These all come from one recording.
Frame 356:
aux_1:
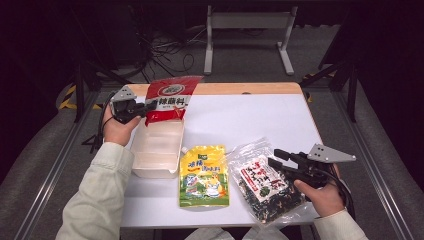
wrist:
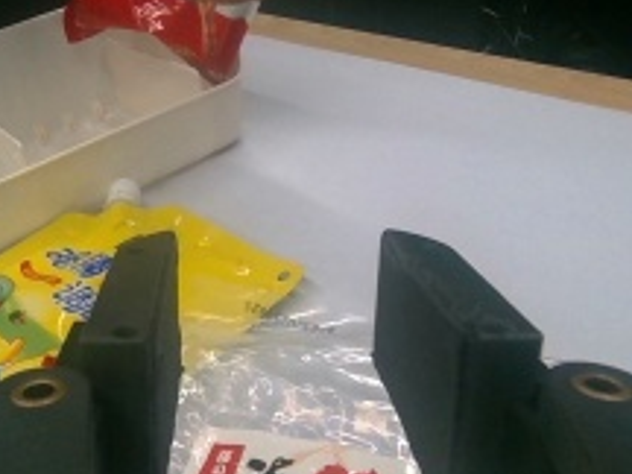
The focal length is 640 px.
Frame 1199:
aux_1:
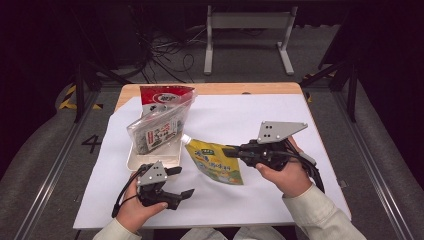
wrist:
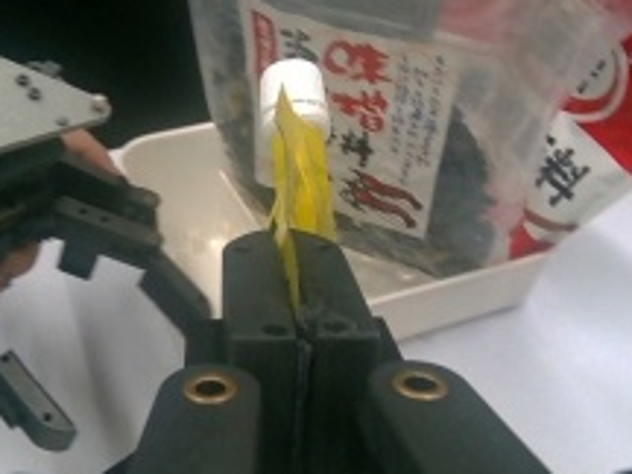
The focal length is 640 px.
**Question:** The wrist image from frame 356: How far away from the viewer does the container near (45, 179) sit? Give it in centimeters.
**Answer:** 33.9 cm

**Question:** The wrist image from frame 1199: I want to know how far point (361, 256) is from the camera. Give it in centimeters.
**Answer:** 38.9 cm

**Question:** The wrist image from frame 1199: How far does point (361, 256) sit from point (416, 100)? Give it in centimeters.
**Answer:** 13.2 cm

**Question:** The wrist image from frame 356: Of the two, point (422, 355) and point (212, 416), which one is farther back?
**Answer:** point (212, 416)

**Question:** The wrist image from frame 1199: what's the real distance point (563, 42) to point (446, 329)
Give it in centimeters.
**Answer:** 19.4 cm

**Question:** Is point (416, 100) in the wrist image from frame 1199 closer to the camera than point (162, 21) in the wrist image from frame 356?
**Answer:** yep

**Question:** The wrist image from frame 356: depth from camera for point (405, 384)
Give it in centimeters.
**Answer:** 9.2 cm

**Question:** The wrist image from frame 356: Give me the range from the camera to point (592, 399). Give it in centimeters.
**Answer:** 7.0 cm

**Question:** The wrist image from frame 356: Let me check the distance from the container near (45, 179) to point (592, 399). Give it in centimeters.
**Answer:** 32.7 cm

